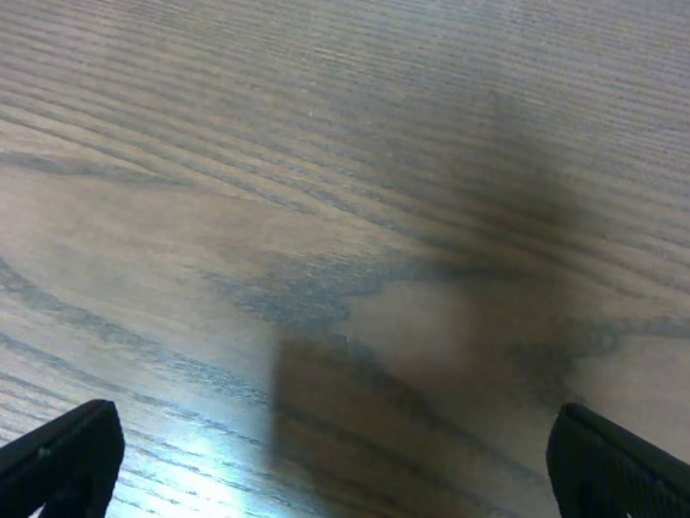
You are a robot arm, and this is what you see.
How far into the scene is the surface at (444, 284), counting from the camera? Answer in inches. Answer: Roughly 7.2 in from the viewpoint.
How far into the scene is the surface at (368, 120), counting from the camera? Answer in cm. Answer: Roughly 20.4 cm from the viewpoint.
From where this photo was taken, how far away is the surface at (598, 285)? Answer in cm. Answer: The surface at (598, 285) sits about 18.2 cm away.
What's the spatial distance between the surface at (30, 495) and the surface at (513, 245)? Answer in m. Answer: Roughly 0.170 m.
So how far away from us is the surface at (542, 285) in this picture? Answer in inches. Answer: 7.2 in from the camera.
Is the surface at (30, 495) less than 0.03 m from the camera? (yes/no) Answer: No.
